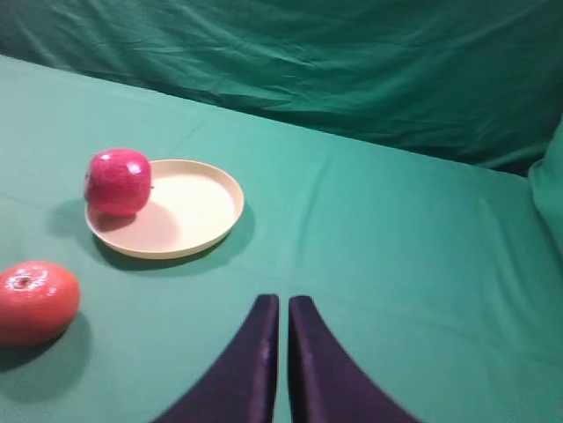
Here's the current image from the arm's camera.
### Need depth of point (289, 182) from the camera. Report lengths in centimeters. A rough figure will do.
63 centimetres

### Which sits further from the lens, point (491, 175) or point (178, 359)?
Point (491, 175)

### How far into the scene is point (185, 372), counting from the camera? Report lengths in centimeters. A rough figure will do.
38 centimetres

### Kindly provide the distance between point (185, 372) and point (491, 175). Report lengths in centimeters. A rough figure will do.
55 centimetres

